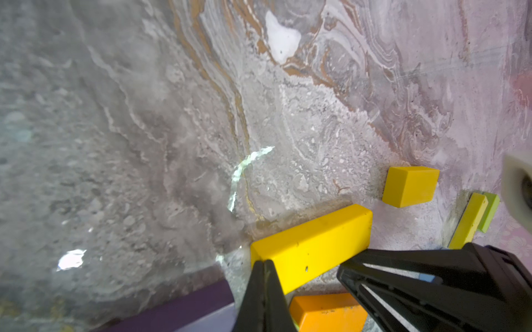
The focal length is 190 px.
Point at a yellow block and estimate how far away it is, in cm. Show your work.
Position in the image: (309, 248)
Edges: (305, 222), (324, 272)
Size in pixels = √((324 - 305)² + (272 - 222)²) = 53 px
Real size ≈ 3.3 cm
Depth = focal length · real size / size in pixels = 190 · 3.3 / 53 = 11.8 cm
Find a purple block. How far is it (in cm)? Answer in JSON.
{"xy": [176, 315], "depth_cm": 8.4}
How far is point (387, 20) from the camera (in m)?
0.123
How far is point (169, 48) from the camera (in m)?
0.071
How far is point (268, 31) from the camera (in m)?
0.087
